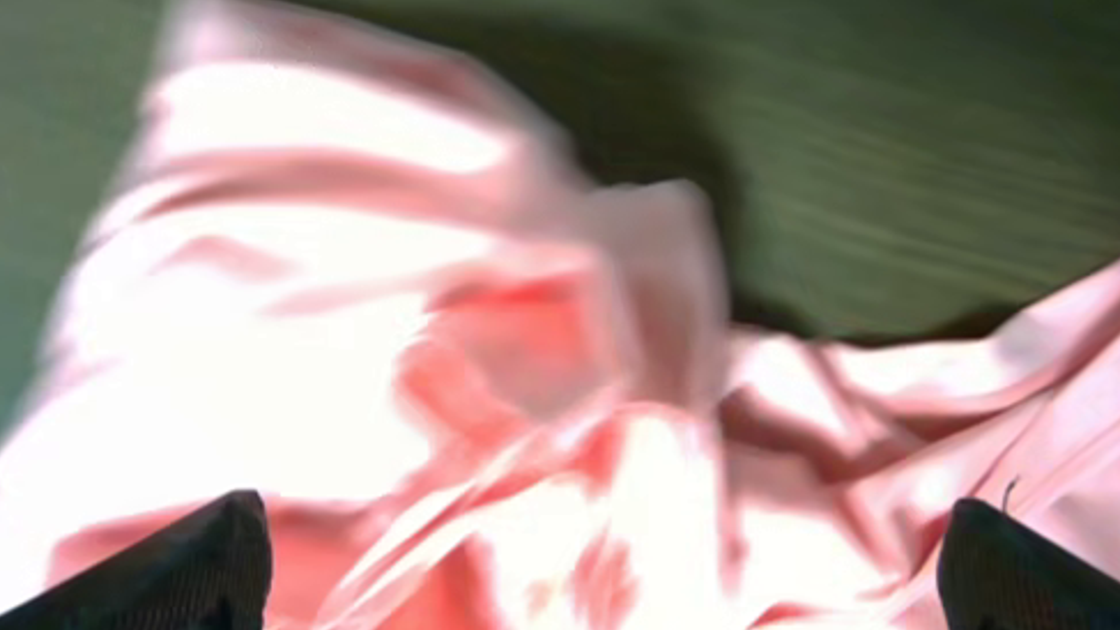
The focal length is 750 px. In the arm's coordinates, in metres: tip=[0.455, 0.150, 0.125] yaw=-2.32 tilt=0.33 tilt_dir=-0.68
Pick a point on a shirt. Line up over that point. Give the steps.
Shirt: pixel (564, 378)
Spot straight below the gripper: (613, 403)
Error right in the image: about -0.010 m
Error up in the image: about 0.005 m
Image right, in the arm's axes = (cos(yaw), sin(yaw)) = (cos(-2.32), sin(-2.32)) = (-0.681, -0.732)
Image up, in the arm's axes = (-sin(yaw), cos(yaw)) = (0.732, -0.681)
Move = error right * image right + error up * image up = -0.010 * (-0.681, -0.732) + 0.005 * (0.732, -0.681) = (0.010, 0.004) m
Target = tip + move = (0.455, 0.150) + (0.010, 0.004) = (0.465, 0.154) m
Distance to move = sqrt(0.010^2 + 0.004^2) = 0.011 m
Lined up before the move (within 0.02 m)? 0.011 < 0.02, so yes
